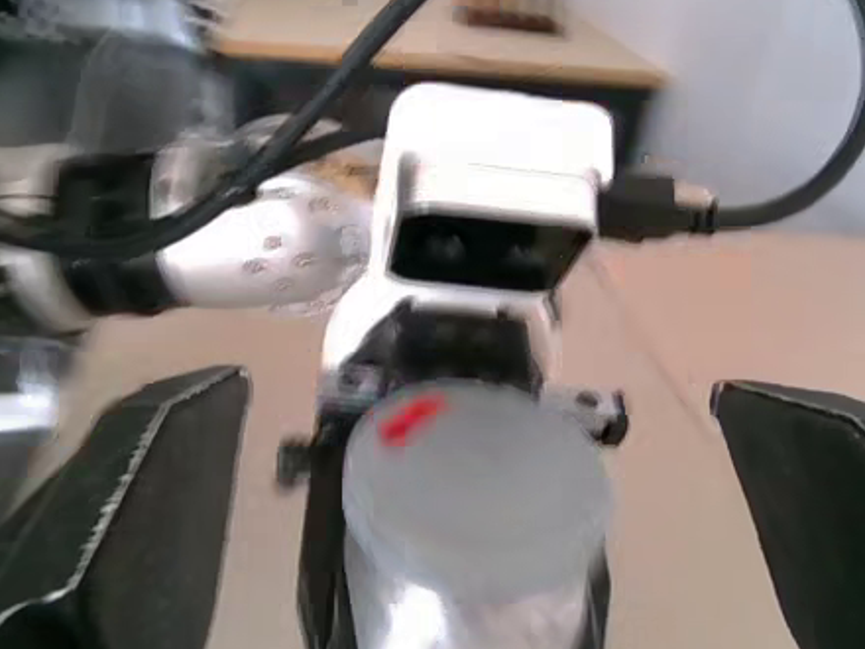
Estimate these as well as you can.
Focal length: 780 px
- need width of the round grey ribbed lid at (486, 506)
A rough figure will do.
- Looks like 45 mm.
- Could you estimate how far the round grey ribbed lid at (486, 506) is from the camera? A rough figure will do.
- Around 128 mm.
